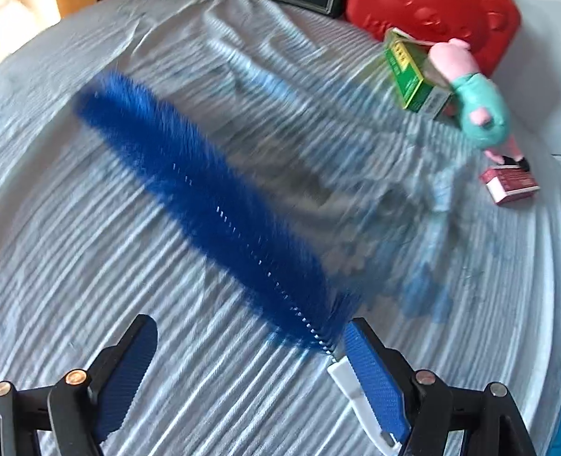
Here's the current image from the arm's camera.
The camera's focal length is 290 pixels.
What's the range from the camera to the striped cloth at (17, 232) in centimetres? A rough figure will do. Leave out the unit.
16
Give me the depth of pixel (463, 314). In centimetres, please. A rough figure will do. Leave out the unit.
21
